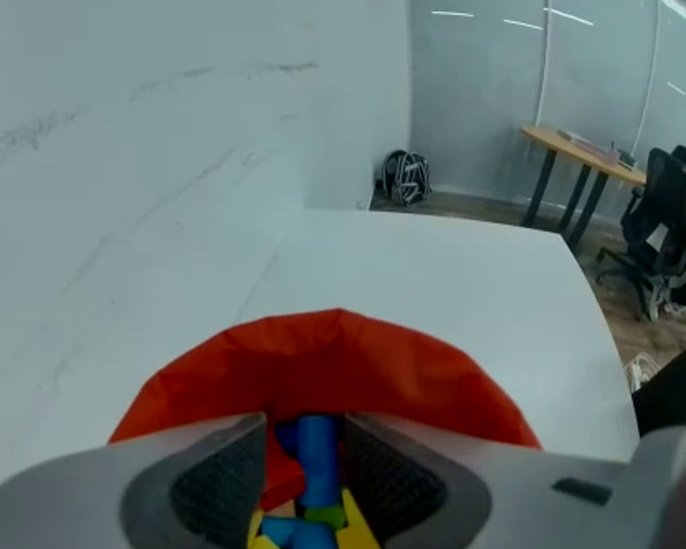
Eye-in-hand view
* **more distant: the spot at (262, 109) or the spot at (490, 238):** spot at (490, 238)
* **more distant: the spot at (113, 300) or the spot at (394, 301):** spot at (394, 301)
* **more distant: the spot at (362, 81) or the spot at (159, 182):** spot at (362, 81)
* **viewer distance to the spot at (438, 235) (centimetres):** 48.3
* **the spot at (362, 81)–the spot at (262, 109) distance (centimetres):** 110.7
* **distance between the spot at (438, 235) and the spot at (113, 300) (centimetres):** 50.9
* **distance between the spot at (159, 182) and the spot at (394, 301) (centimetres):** 32.6
